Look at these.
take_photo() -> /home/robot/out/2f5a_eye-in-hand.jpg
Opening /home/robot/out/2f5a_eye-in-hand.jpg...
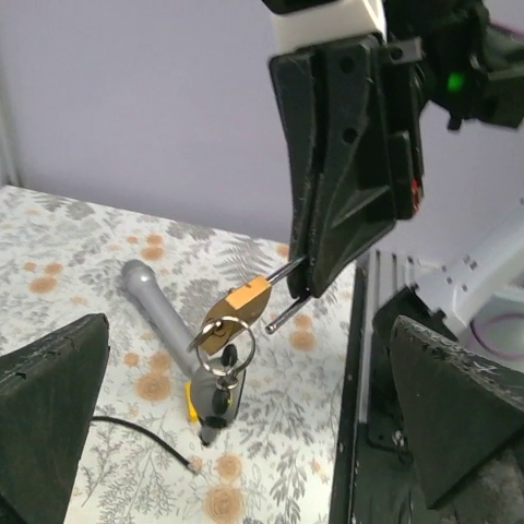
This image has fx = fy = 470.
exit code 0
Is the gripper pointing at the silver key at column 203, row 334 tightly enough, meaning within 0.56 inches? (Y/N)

N.

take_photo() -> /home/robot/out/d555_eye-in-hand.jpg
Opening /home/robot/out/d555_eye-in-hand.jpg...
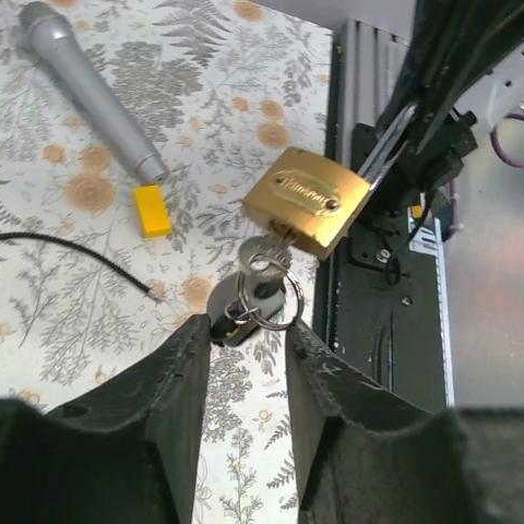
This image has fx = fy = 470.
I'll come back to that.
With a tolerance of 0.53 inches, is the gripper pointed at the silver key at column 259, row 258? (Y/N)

N.

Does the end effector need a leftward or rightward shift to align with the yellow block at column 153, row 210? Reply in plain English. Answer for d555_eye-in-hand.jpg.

Left!

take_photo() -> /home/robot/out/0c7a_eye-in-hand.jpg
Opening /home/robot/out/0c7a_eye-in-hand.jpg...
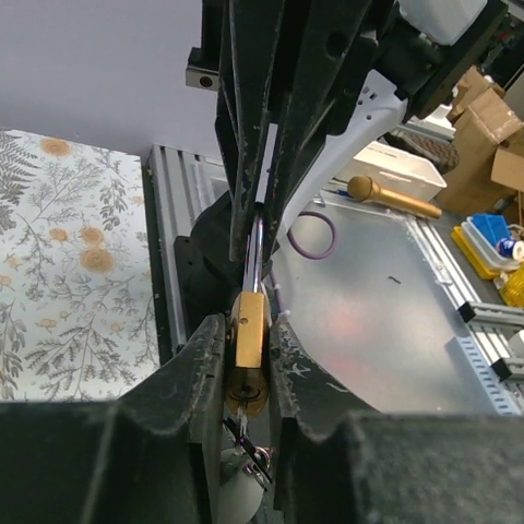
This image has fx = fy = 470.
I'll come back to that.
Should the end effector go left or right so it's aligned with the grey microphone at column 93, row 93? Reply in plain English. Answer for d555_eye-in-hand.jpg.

Should be left.

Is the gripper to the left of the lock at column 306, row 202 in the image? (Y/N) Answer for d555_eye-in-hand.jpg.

Y.

